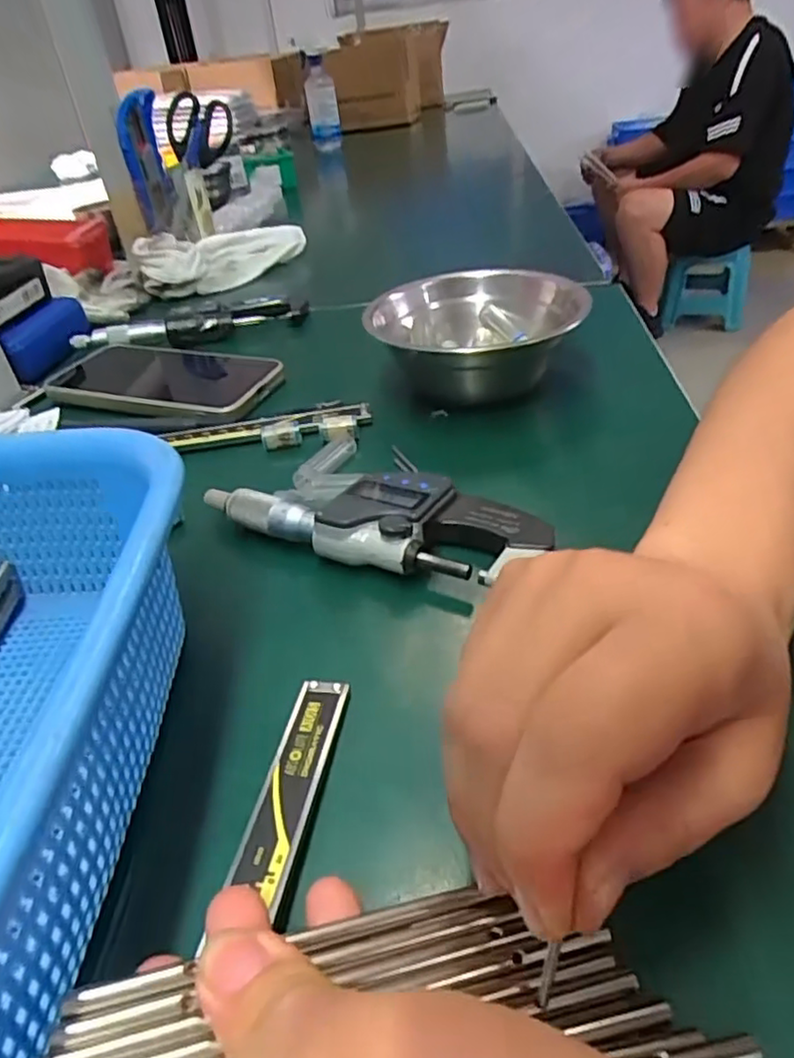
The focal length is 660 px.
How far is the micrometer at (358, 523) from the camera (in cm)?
28.8
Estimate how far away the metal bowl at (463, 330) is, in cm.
39.4
